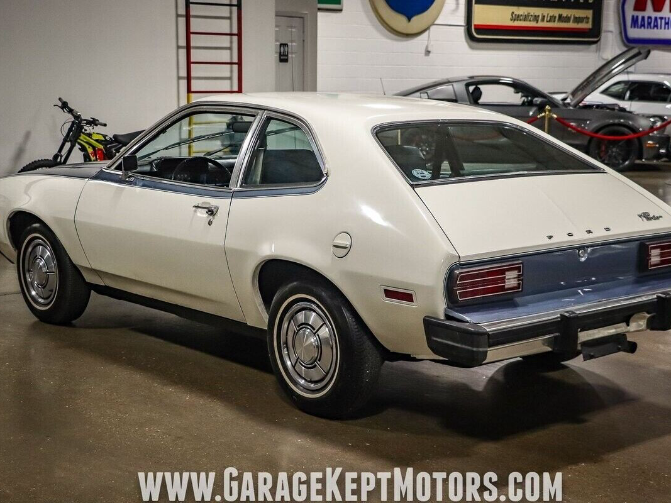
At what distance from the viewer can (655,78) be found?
625 inches

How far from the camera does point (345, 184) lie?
398 centimetres

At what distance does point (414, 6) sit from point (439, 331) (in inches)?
600

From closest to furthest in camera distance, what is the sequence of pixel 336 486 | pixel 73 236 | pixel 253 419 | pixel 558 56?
1. pixel 336 486
2. pixel 253 419
3. pixel 73 236
4. pixel 558 56

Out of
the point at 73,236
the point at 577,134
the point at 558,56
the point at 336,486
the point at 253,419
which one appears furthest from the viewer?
the point at 558,56

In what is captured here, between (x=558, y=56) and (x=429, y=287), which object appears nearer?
(x=429, y=287)

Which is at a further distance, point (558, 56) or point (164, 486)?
point (558, 56)

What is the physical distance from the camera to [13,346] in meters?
5.25

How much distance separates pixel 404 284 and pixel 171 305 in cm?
176

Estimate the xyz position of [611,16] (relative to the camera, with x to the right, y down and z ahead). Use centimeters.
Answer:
(625, -532, 2074)

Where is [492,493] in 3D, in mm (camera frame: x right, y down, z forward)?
(582, 899, 3413)

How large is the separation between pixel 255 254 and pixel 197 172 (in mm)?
885

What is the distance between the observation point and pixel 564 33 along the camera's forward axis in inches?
790

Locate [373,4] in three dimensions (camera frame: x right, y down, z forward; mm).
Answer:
(717, -4699, 17475)

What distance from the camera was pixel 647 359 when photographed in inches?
201

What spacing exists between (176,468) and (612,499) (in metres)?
1.65

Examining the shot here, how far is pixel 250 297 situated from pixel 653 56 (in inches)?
753

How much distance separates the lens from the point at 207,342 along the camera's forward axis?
5396 millimetres

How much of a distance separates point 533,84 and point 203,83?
10036 millimetres

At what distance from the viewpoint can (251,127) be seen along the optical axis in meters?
4.52

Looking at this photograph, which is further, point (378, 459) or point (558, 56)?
point (558, 56)

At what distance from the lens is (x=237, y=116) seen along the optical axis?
196 inches

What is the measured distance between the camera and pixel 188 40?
1182 cm
